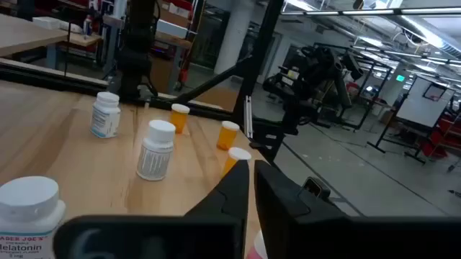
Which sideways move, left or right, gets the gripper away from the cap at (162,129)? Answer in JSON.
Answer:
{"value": "right"}
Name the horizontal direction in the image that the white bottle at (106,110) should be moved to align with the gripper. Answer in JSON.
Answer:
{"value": "right"}
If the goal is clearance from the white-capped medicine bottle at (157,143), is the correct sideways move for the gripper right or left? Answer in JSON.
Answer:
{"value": "right"}
